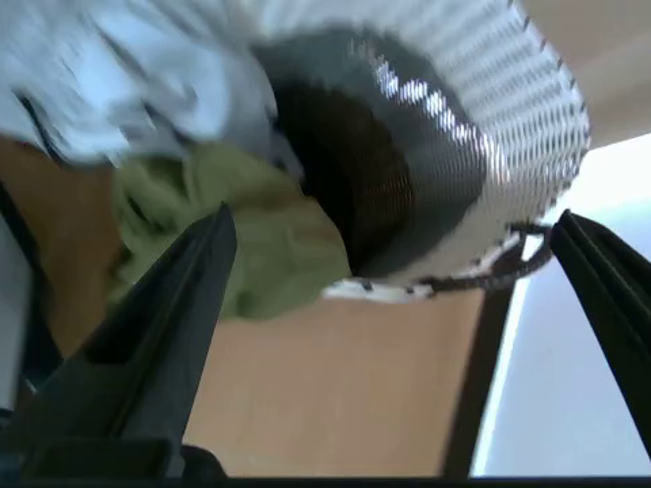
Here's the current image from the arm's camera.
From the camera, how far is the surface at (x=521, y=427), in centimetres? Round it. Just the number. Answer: 75
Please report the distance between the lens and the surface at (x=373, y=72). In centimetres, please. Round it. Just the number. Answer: 67
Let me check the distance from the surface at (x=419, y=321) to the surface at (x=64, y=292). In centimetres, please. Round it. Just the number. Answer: 59
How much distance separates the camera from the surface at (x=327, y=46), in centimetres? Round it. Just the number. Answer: 63
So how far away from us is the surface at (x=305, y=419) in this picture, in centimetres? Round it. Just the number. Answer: 76
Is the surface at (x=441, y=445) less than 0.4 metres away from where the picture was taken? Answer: No
